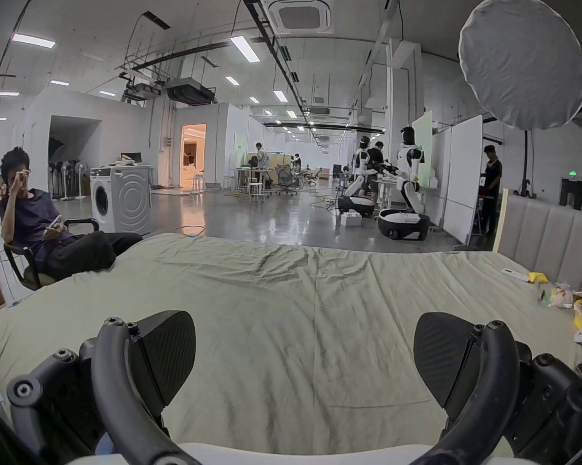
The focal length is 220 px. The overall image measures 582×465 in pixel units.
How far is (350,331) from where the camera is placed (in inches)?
18.70

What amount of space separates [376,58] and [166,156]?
7.387m

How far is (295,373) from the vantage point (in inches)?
14.12

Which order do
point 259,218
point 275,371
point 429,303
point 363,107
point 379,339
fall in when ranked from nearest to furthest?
point 275,371, point 379,339, point 429,303, point 259,218, point 363,107

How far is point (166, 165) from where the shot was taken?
6.279m

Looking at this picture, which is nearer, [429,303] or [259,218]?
[429,303]

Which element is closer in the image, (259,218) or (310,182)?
(259,218)

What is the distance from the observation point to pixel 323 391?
1.038 feet

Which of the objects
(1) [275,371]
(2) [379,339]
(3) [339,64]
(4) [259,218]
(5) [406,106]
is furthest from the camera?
(3) [339,64]

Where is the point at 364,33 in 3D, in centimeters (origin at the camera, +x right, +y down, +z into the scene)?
(186.2, -521.4, 382.8)

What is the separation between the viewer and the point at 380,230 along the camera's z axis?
9.616 ft

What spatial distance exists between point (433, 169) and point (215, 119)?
636.2cm

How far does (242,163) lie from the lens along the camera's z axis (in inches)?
278.73

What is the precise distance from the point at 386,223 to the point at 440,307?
92.38 inches

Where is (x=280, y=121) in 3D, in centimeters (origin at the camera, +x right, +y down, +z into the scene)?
(-41.3, -388.8, 692.8)

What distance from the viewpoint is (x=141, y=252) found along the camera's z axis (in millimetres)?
815

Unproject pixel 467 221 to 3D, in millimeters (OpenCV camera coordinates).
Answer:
(2282, -90, 2204)

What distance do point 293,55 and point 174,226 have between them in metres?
6.296

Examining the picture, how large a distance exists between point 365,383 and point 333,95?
818.9cm

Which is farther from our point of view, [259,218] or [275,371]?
[259,218]

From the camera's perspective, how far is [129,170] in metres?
1.876

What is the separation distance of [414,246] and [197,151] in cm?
693.2

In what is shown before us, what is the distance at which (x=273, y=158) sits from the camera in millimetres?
6391
